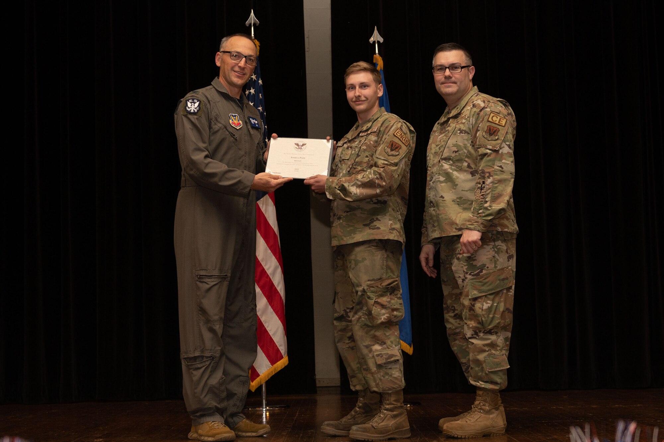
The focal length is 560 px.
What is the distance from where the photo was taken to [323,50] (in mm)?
4984

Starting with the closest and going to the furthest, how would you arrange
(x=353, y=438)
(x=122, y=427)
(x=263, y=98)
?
1. (x=353, y=438)
2. (x=122, y=427)
3. (x=263, y=98)

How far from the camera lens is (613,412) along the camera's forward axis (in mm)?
3180

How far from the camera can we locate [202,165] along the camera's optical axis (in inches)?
101

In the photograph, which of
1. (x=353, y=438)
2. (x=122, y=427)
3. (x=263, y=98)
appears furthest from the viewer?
(x=263, y=98)

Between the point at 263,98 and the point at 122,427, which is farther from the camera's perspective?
the point at 263,98

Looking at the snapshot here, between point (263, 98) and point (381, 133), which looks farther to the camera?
point (263, 98)

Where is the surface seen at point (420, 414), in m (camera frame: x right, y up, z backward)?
(0.53, -1.16, -3.34)

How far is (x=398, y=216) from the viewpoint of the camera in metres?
2.73

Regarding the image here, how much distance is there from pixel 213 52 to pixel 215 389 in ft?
9.61

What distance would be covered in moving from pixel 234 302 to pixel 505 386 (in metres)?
1.34

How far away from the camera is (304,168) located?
9.01 ft

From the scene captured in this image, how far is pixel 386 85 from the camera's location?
15.0 ft

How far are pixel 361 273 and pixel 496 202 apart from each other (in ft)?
2.28

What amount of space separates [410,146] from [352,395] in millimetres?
2290

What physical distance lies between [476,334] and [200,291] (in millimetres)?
1287

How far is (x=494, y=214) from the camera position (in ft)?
8.25

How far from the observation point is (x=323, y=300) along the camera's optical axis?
4.87 m

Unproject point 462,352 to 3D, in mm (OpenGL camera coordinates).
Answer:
(637, -639, -2730)

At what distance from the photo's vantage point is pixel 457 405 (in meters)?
3.70

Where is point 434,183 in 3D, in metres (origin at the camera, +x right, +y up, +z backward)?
(0.51, 0.19, -2.76)

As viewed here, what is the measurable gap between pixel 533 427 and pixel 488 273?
2.71ft

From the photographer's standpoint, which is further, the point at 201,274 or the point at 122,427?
the point at 122,427
